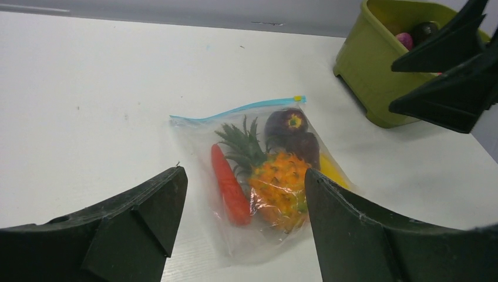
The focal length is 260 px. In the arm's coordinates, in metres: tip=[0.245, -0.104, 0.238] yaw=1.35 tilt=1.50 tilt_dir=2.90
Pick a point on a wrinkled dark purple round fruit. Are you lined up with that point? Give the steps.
Wrinkled dark purple round fruit: pixel (286, 123)
Spot straight below the gripper: (202, 255)
Offset right in the picture ~ 0.100 m
Offset up in the picture ~ 0.188 m
Picture right, in the arm's axes = (cos(yaw), sin(yaw)) = (cos(1.35), sin(1.35)) = (0.219, 0.976)
Picture up, in the arm's axes = (-sin(yaw), cos(yaw)) = (-0.976, 0.219)
Move = offset right * picture right + offset up * picture up = 0.100 * (0.219, 0.976) + 0.188 * (-0.976, 0.219) = (-0.162, 0.139) m
New position = tip + move = (0.245, -0.104) + (-0.162, 0.139) = (0.083, 0.035) m
Length of the move = sqrt((-0.162)**2 + 0.139**2) = 0.213 m
Lined up (within 0.02 m)? 0.213 >= 0.02, so no
